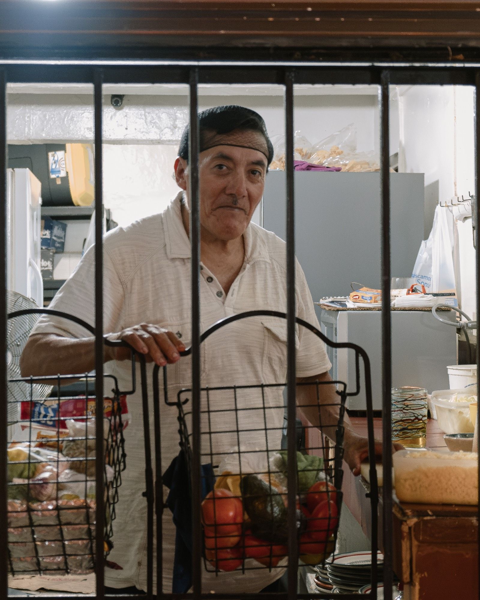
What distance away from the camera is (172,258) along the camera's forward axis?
1403 mm

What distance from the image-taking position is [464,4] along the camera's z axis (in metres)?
0.44

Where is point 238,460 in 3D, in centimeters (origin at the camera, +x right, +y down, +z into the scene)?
(0, 20, 72)

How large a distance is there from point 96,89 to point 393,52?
9.7 inches

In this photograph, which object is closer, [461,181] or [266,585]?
[266,585]

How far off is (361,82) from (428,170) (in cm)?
335

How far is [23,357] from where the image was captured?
1208 millimetres

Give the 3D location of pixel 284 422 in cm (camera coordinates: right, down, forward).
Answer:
(15, 40, 188)

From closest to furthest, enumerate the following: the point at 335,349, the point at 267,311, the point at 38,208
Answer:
the point at 267,311, the point at 335,349, the point at 38,208

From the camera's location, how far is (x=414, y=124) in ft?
12.8

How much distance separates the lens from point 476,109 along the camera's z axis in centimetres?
50

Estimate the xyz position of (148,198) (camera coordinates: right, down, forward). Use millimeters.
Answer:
(-854, -950, 5406)

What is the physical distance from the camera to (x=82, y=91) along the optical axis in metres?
3.84

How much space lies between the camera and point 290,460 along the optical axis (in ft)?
1.58

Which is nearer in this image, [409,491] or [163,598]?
[163,598]

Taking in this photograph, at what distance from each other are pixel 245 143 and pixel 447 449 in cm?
94

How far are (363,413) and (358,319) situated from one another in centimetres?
42

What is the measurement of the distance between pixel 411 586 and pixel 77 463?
407 mm

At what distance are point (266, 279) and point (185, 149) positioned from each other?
1.27ft

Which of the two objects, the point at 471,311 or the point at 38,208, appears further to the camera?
the point at 38,208

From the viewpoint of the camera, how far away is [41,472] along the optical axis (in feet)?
2.30

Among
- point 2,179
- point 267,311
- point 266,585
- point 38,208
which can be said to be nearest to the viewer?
point 2,179

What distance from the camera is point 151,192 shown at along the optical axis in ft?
17.7
